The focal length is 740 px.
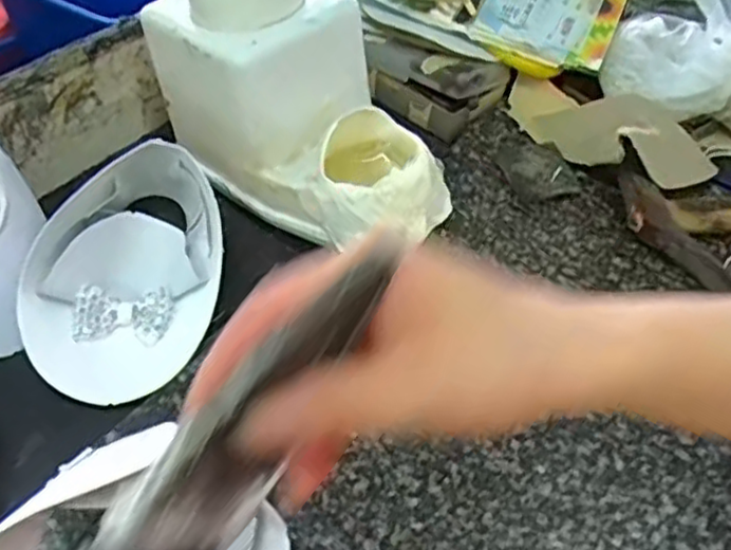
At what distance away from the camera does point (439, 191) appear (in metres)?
0.485

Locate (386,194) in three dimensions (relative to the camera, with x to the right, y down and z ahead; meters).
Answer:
(0.012, -0.049, 0.449)

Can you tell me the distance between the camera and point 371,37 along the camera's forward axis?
1.944 ft

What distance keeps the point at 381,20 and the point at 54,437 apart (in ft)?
1.297

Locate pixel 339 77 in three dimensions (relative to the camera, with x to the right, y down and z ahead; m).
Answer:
(-0.017, -0.127, 0.480)

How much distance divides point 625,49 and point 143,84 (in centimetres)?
36.5

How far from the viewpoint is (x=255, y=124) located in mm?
462

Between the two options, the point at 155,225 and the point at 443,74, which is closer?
the point at 155,225

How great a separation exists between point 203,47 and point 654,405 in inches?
12.75

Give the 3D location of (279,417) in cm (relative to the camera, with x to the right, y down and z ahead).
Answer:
(-2.7, 4.4, 23.1)

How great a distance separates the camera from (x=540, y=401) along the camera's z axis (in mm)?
249

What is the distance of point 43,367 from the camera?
419 mm

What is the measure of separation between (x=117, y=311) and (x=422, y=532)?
0.730 feet

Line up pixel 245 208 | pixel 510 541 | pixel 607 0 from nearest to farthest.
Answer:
pixel 510 541 → pixel 245 208 → pixel 607 0

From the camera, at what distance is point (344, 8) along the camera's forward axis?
1.502ft

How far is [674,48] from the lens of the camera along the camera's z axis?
53.2cm

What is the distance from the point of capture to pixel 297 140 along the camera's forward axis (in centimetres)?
48.5

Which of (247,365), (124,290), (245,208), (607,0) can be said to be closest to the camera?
(247,365)

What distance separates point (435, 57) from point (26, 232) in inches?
12.52

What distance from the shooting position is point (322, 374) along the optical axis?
0.757ft

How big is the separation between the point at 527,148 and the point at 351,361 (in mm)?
352

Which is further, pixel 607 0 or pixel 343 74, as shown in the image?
pixel 607 0

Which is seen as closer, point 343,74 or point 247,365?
point 247,365
